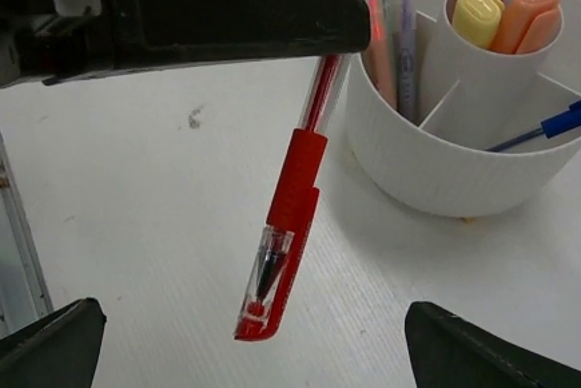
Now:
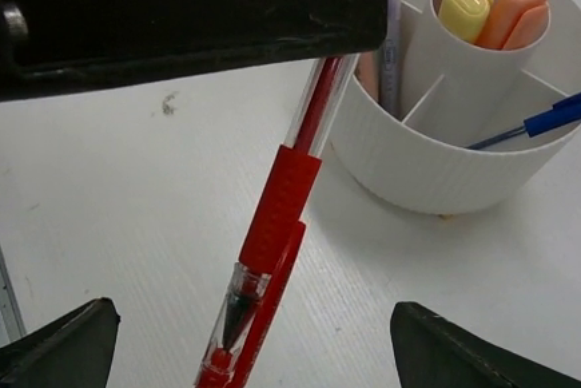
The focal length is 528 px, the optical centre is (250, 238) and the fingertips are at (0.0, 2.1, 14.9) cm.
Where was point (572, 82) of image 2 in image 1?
out of view
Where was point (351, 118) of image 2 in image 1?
[370, 125]
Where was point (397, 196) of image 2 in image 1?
[417, 200]
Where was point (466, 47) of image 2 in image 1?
[480, 52]
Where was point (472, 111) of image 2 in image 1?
[488, 115]
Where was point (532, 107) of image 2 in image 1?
[549, 109]
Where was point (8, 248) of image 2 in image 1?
[45, 259]
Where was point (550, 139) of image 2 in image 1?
[568, 140]
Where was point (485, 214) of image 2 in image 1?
[507, 217]
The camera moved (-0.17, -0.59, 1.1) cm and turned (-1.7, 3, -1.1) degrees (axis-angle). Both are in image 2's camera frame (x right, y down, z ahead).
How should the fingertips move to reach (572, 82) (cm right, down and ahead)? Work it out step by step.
Match in image 1: out of view, so can't triangulate
Depth by eye ≈ 29.6 cm
Right of the camera ≈ 18.3 cm
Down from the camera ≈ -8.9 cm
Offset = (right, down, depth) − fingertips = (18.3, -8.9, 29.6) − (0.0, 2.1, 14.9) = (18.3, -11.0, 14.7) cm
Would the fingertips close on that exact spot? no
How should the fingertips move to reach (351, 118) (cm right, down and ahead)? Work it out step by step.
Match in image 1: (370, 125)
Lens distortion: small
With the camera's turn undone = (370, 125) rotated by (1.7, -3, 1.1) degrees = (344, 112)
Disparity in x = 344 − 351 = -7 px, too small to triangulate
Depth by eye ≈ 29.4 cm
Right of the camera = (x − centre x) × depth ÷ focal length = (351 − 250) × 29.4 ÷ 528 = 5.6 cm
Down from the camera = (y − centre y) × depth ÷ focal length = (118 − 238) × 29.4 ÷ 528 = -6.7 cm
Offset = (right, down, depth) − fingertips = (5.6, -6.7, 29.4) − (0.0, 2.1, 14.9) = (5.6, -8.8, 14.5) cm
Would the fingertips close on that exact spot? no
